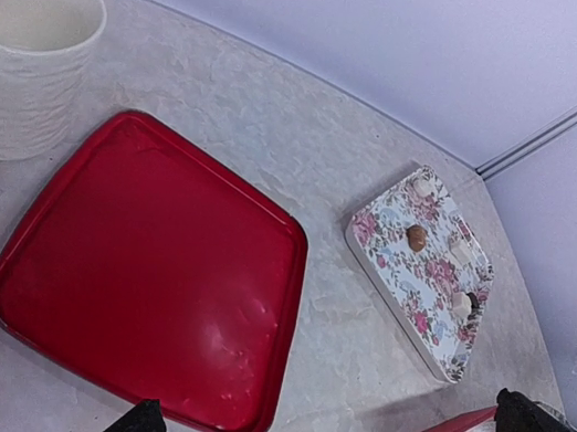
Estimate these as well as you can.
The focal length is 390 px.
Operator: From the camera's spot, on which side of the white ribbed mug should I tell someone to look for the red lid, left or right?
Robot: right
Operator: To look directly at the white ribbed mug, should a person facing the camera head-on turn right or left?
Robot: right
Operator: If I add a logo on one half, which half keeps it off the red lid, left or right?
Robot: right
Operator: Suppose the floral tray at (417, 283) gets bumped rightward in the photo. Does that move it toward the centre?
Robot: no
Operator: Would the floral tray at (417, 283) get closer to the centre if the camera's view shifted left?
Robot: no
